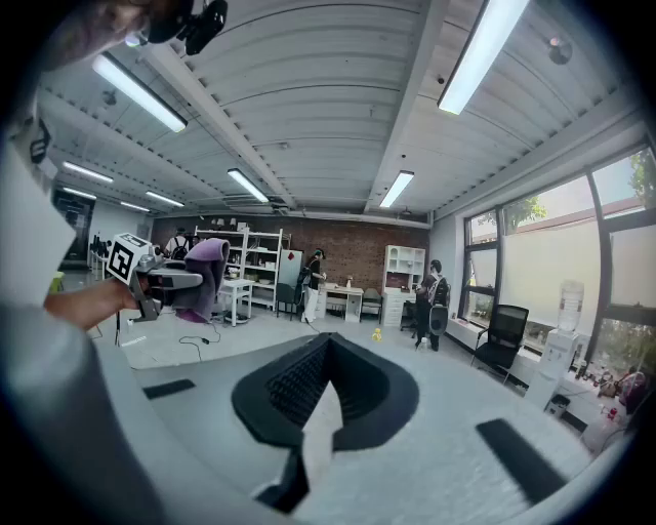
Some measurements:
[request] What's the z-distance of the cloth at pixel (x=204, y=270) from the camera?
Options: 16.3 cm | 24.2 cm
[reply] 24.2 cm
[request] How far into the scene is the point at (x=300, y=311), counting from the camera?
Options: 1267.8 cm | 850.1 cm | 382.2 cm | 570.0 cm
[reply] 382.2 cm
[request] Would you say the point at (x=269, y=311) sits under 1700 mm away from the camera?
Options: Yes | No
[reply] No
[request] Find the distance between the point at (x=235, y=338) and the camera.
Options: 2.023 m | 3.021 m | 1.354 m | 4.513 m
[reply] 2.023 m
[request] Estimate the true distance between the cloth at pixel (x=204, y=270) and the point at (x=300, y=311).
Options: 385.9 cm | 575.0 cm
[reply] 385.9 cm
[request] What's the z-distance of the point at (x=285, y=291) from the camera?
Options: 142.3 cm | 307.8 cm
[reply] 307.8 cm
